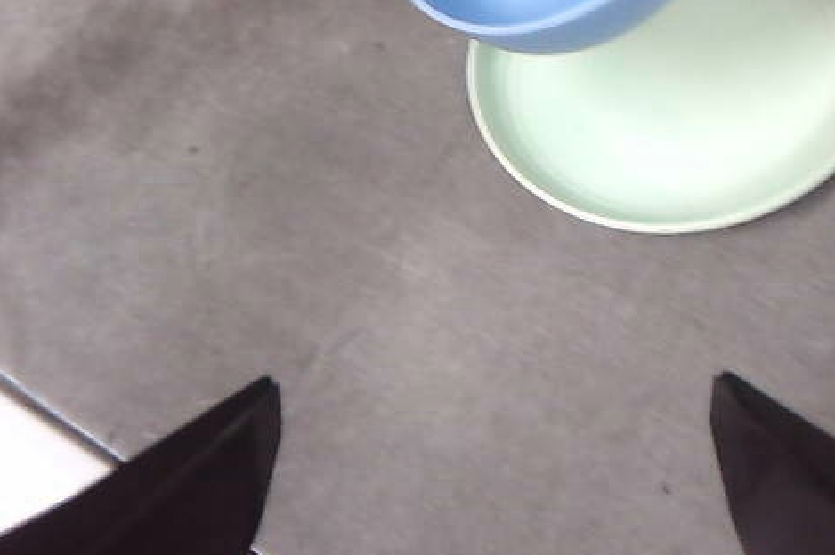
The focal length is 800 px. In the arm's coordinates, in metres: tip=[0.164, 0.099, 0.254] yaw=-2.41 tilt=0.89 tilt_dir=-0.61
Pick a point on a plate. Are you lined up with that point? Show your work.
Plate: pixel (691, 123)
Where the gripper would land if lowered straight down: (651, 548)
Gap right in the picture ~ 0.037 m
Gap up in the picture ~ 0.190 m
Picture right, in the arm's axes = (cos(yaw), sin(yaw)) = (cos(-2.41), sin(-2.41)) = (-0.744, -0.668)
Picture up, in the arm's axes = (-sin(yaw), cos(yaw)) = (0.668, -0.744)
Move = gap right * picture right + gap up * picture up = 0.037 * (-0.744, -0.668) + 0.190 * (0.668, -0.744) = (0.099, -0.166) m
Goal = tip + move = (0.164, 0.099) + (0.099, -0.166) = (0.263, -0.067) m
Length of the move = sqrt(0.099**2 + (-0.166)**2) = 0.193 m
Lined up (within 0.02 m)? 0.193 >= 0.02, so no
